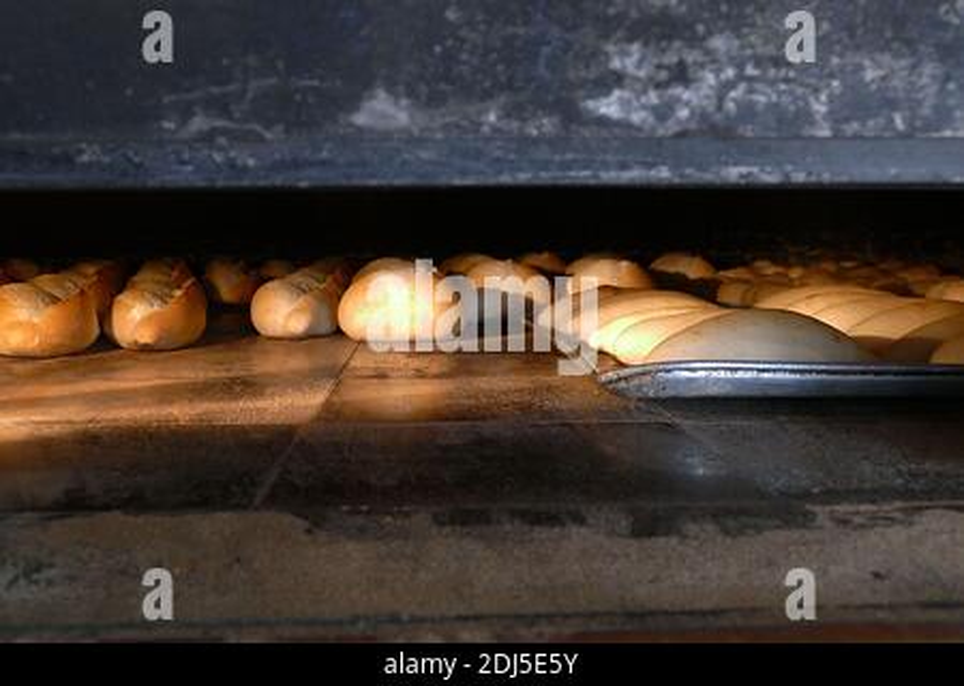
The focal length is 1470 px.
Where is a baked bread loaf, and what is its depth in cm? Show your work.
Pixel: (757, 339)
Edges: (624, 335), (870, 356)
Span in the image = sqrt((870 - 624)**2 + (356 - 335)**2) = 247 px
True span ~ 18.3 cm
Depth = focal length * true span / span in the image = 1470 * 18.3 / 247 = 108.9 cm
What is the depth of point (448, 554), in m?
0.795
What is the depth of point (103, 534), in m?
0.812
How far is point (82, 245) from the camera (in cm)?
159.5
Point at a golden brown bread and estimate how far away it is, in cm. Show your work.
Pixel: (390, 305)
Edges: (339, 316), (433, 296)
Span in the image = sqrt((433 - 339)**2 + (316 - 296)**2) = 96 px
True span ~ 8.4 cm
Depth = focal length * true span / span in the image = 1470 * 8.4 / 96 = 128.6 cm
